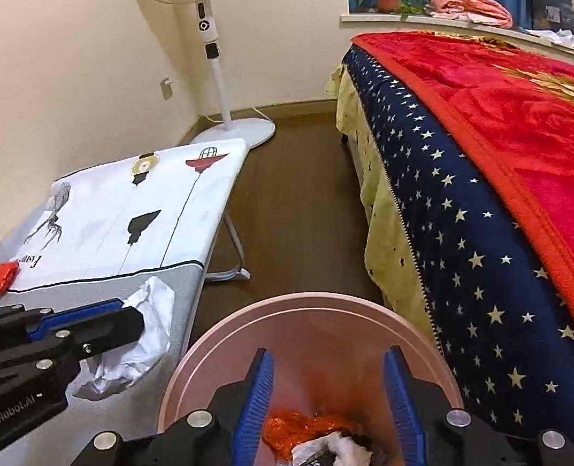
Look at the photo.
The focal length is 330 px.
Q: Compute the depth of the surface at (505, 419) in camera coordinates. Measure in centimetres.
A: Approximately 12.7 cm.
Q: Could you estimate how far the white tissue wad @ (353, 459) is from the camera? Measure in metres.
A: Around 0.338 m.
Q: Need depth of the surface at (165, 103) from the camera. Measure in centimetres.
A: The surface at (165, 103) sits about 124.4 cm away.
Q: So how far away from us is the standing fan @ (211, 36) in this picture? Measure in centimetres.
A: It's 113.0 cm away.
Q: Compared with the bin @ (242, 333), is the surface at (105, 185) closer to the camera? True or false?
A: False.
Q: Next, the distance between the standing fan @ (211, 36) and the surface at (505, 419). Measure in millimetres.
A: Approximately 1415 mm.
